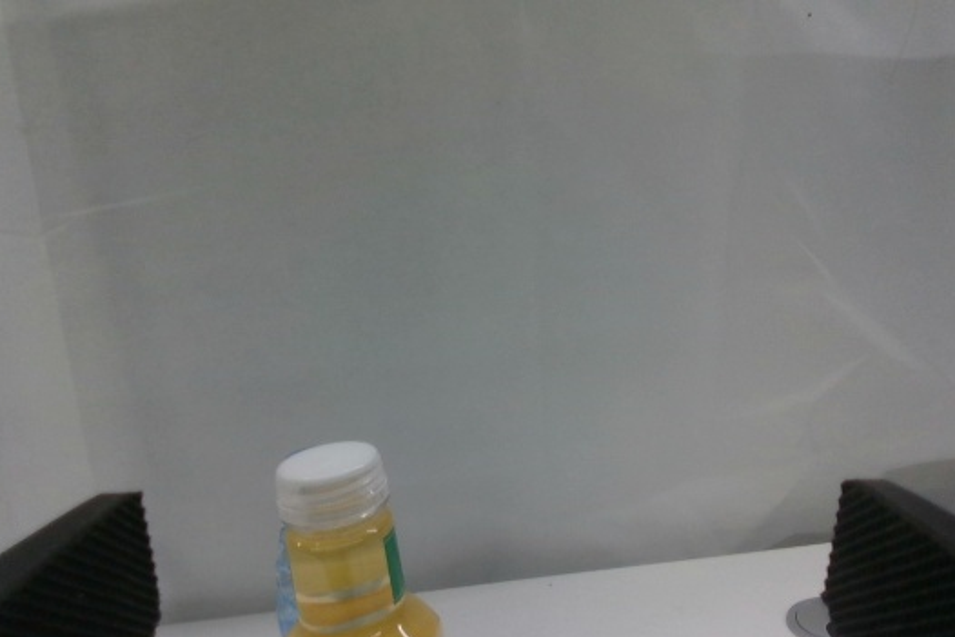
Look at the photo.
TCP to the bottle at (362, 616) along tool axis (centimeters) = 13.8
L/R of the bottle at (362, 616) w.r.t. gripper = left
